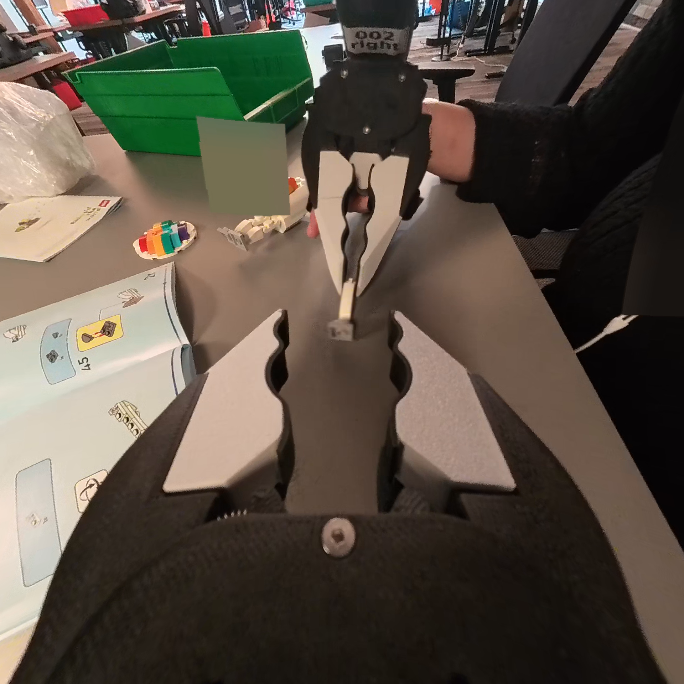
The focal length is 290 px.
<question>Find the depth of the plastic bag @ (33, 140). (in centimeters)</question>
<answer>34.6 cm</answer>
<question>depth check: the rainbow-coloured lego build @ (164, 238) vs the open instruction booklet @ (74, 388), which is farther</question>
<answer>the rainbow-coloured lego build</answer>
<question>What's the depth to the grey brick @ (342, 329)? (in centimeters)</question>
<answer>20.0 cm</answer>
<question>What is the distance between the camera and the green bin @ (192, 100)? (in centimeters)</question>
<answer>36.9 cm</answer>
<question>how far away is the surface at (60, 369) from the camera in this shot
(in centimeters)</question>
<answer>20.0 cm</answer>
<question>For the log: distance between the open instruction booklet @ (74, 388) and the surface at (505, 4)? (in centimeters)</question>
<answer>577.3 cm</answer>
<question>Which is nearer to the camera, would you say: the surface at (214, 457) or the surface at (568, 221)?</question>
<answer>the surface at (214, 457)</answer>
